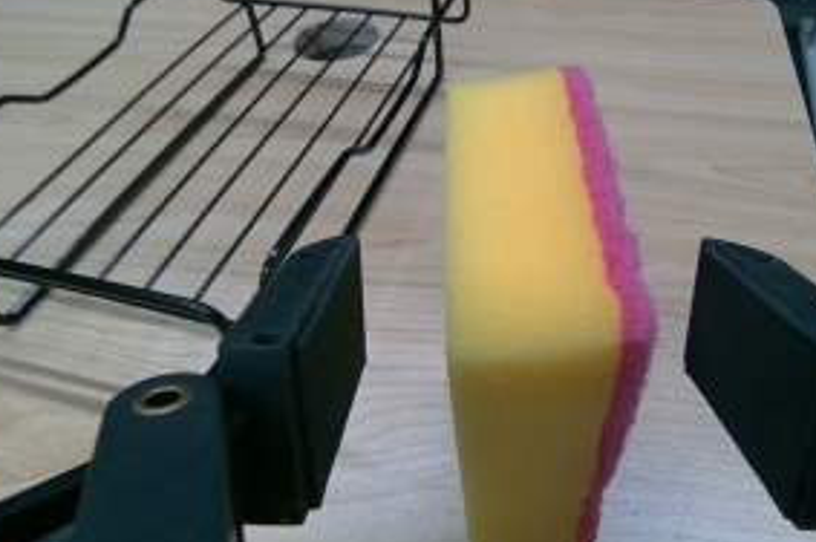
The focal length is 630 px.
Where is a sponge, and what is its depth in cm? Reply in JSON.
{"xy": [543, 318], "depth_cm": 8.7}
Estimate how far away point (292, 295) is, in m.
0.081
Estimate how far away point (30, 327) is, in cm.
23.0
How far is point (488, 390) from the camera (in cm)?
8.9
